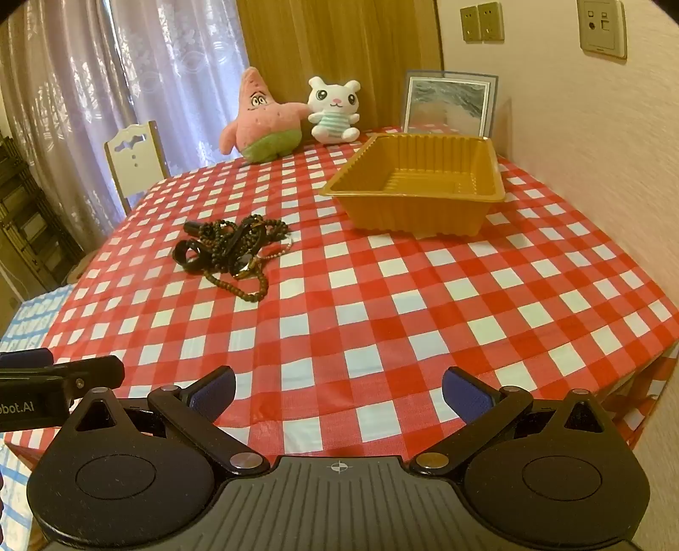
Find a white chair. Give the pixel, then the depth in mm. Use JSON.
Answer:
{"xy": [136, 159], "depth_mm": 1330}

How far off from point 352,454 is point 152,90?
181.9cm

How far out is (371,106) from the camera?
28.62 inches

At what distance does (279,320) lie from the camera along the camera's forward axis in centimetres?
29.7

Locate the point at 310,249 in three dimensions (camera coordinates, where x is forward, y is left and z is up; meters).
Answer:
(0.380, 0.035, 0.052)

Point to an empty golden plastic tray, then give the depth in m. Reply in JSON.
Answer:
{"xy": [418, 211], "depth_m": 0.337}

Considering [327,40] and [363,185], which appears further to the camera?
[327,40]

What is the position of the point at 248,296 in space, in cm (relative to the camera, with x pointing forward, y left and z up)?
(32.9, 9.8, -0.3)

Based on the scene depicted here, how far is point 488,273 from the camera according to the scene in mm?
299

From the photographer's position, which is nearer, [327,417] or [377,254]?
[327,417]

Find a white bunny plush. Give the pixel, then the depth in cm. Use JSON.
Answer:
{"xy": [335, 110], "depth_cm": 64.6}

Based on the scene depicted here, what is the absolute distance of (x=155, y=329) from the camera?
0.316 metres

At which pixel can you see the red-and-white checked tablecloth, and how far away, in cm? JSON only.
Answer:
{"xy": [382, 296], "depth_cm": 29.9}

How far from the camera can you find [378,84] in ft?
2.261

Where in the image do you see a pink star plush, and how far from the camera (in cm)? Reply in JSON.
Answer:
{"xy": [261, 118], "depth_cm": 61.7}

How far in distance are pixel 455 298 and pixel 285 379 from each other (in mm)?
168

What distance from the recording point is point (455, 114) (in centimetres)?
51.3

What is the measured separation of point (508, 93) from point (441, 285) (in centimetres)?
45.7

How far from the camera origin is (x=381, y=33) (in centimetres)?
59.3

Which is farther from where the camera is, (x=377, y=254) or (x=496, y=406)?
(x=377, y=254)

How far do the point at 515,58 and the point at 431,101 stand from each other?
20.2cm

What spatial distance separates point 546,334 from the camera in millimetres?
229
